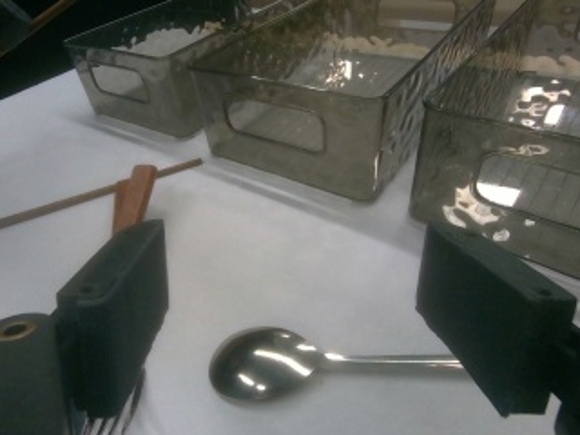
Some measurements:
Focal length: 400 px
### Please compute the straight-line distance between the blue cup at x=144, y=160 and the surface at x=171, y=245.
no blue cup in view

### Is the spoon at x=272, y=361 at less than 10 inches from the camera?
yes

